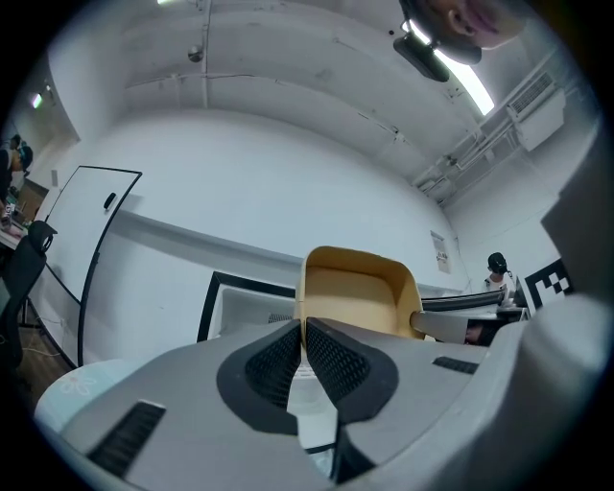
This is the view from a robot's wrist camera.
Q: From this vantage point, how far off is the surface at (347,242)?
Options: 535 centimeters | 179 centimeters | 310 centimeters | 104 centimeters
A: 104 centimeters
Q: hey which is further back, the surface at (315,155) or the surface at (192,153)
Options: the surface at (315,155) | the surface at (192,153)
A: the surface at (315,155)
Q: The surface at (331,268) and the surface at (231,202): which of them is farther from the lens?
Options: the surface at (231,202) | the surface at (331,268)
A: the surface at (231,202)
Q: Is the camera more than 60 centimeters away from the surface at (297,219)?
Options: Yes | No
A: Yes
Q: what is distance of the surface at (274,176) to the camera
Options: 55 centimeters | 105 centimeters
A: 105 centimeters
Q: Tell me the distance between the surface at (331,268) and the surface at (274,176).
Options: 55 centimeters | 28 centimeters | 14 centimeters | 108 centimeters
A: 108 centimeters
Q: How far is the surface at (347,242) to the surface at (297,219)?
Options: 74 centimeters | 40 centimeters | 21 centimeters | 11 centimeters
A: 40 centimeters
